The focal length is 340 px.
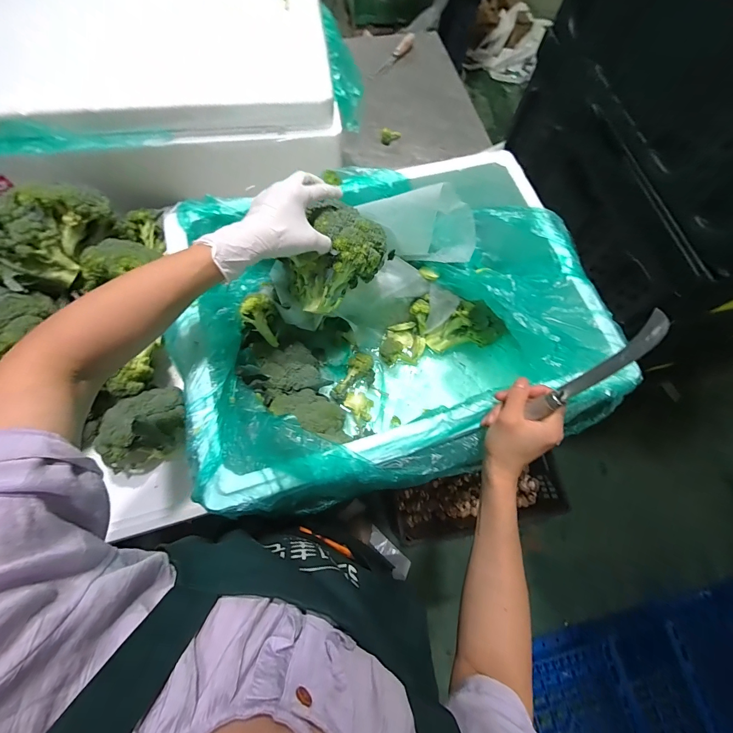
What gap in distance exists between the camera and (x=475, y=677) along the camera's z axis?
1.102 feet

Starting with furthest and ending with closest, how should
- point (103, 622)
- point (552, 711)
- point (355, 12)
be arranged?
point (355, 12)
point (552, 711)
point (103, 622)

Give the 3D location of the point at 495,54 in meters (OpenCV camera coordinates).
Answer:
(0.795, -1.932, 2.111)

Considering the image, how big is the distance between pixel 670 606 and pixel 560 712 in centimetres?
47.4

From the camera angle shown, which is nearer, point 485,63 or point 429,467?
point 429,467

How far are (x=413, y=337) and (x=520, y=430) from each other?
0.32 m

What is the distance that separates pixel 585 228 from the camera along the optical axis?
2.203 ft

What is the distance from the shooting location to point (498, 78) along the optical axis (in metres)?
2.09

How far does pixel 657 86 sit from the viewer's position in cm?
50.2

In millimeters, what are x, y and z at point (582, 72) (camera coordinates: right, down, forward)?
(382, -519, 602)

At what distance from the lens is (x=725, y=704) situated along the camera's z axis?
1037 millimetres

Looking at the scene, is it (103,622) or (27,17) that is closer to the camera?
(103,622)

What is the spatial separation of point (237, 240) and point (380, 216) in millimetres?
233

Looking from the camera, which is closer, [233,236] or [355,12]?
[233,236]

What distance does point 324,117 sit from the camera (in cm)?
56.4

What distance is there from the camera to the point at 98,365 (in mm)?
304

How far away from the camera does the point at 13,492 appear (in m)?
0.20

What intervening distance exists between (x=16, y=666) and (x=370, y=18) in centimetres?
285.3

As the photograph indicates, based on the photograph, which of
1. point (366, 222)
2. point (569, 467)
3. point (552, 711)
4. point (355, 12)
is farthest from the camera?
point (355, 12)

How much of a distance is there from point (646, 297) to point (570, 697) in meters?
1.24

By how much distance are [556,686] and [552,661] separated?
0.191 feet

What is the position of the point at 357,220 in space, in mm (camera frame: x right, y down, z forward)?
(-11, -196, 458)

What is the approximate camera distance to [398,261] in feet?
1.87
